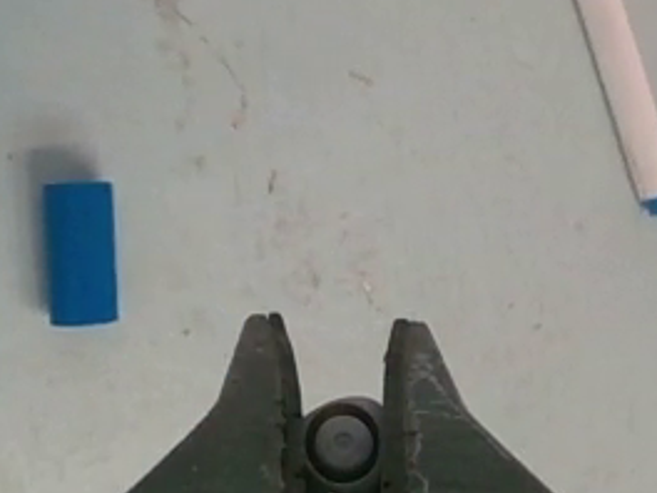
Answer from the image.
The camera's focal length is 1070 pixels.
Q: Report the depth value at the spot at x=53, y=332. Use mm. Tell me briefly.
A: The camera is 241 millimeters from the spot at x=53, y=332.
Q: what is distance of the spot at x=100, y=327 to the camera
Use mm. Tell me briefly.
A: Roughly 246 millimeters from the viewpoint.
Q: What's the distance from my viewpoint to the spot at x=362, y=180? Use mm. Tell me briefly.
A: 279 millimeters from the camera.
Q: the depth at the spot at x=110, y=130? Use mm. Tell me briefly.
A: It's 246 millimeters away.
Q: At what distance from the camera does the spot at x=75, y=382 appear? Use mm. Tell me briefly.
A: I'd estimate 244 millimeters.
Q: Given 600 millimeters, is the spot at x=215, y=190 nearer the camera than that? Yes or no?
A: yes
